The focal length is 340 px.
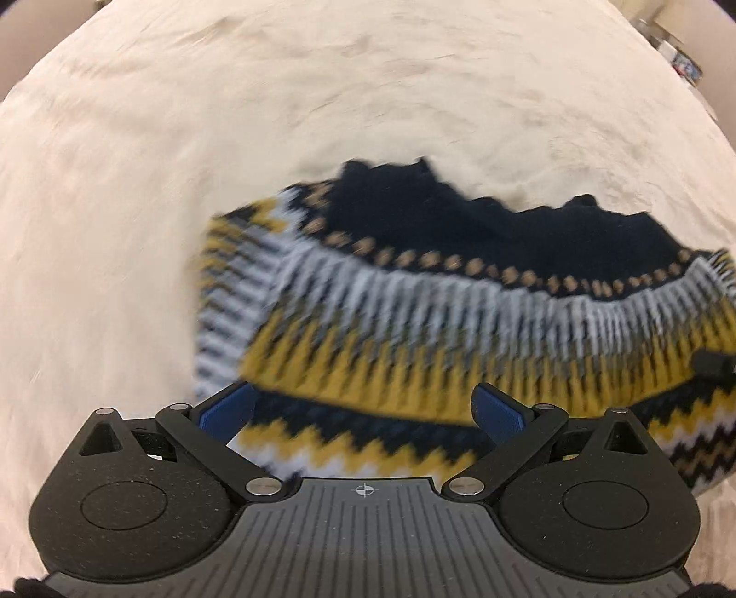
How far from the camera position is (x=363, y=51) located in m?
0.272

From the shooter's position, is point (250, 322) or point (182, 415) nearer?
point (182, 415)

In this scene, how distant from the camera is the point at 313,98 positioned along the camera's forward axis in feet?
0.801

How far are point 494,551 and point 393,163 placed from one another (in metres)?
0.237

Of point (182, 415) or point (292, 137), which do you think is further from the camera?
point (292, 137)

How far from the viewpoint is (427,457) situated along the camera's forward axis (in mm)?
180

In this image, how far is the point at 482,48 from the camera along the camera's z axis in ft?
1.029

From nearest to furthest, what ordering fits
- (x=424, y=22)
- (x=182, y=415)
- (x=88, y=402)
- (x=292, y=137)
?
(x=182, y=415), (x=88, y=402), (x=292, y=137), (x=424, y=22)

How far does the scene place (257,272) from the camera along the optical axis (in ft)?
0.662

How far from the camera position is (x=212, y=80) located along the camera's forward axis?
0.779 feet

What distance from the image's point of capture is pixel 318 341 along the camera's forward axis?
0.196 meters

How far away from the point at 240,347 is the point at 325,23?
0.352 meters

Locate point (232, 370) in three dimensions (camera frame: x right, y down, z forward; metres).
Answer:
(-0.078, 0.037, 0.185)

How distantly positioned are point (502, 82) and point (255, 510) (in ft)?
1.333

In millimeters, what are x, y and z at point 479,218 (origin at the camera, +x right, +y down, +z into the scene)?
(79, -62, 226)

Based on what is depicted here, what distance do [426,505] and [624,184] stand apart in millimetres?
384

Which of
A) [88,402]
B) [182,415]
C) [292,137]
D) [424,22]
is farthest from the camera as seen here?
[424,22]

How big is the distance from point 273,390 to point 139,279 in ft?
0.394

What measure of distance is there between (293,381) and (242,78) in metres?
0.265

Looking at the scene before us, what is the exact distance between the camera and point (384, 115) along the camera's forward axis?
24.6 cm

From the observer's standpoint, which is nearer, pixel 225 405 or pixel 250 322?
pixel 225 405

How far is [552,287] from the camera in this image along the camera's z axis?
0.220 metres

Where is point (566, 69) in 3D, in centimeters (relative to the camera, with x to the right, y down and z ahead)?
(28.5, -34.1, 34.0)
